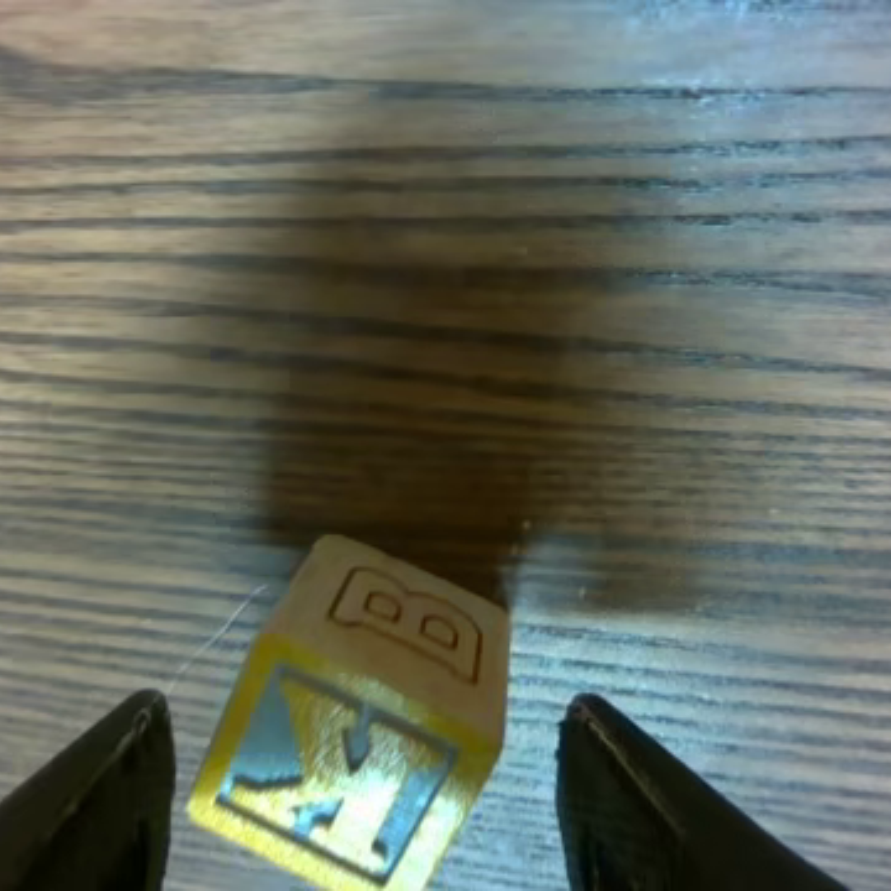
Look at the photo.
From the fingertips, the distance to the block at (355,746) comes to 0.6 centimeters.
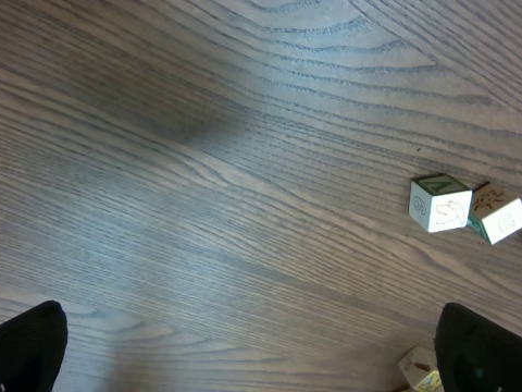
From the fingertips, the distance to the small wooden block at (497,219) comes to 25.0 centimeters.
